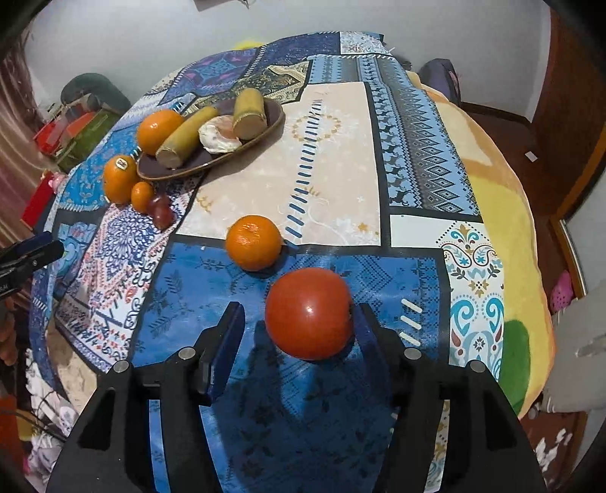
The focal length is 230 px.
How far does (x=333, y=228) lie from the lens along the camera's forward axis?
0.536 feet

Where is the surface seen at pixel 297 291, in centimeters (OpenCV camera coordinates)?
(0.0, 1.7, 10.1)

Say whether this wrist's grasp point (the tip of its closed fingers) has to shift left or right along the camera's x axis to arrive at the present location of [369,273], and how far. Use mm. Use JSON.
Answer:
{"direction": "right", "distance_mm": 45}

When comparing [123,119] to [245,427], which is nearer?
[245,427]

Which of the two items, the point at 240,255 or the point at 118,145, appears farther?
the point at 118,145

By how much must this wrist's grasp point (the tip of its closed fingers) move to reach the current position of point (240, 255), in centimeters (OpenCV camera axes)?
(-3.6, -3.4, 1.5)

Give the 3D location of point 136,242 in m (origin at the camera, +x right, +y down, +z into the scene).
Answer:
(-0.160, -0.009, 0.195)

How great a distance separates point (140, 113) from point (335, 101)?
0.48 metres

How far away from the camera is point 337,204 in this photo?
17.2 cm

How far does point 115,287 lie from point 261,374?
161 mm

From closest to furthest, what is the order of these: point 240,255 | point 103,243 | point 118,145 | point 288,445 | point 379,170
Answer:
point 288,445, point 240,255, point 379,170, point 103,243, point 118,145

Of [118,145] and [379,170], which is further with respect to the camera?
[118,145]

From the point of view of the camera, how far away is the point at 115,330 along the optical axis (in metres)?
0.14

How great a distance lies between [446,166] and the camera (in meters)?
0.17

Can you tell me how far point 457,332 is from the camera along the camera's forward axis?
0.354 ft

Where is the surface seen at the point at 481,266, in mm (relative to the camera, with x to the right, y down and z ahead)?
(125, 10, 121)

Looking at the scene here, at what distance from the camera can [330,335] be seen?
9.6cm

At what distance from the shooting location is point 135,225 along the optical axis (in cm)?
20.9

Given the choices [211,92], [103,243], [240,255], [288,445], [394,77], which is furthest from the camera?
[211,92]

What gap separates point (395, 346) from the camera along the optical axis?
0.08 m

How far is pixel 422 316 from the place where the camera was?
0.391 feet

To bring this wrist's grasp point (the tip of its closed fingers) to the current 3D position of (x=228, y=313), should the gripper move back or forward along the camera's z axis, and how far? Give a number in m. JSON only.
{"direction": "back", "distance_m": 0.030}

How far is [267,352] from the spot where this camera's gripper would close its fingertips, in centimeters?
2.9

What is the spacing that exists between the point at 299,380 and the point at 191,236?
137 mm

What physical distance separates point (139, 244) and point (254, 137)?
0.514 feet

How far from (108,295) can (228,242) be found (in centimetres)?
14.2

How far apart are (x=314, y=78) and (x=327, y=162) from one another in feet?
0.80
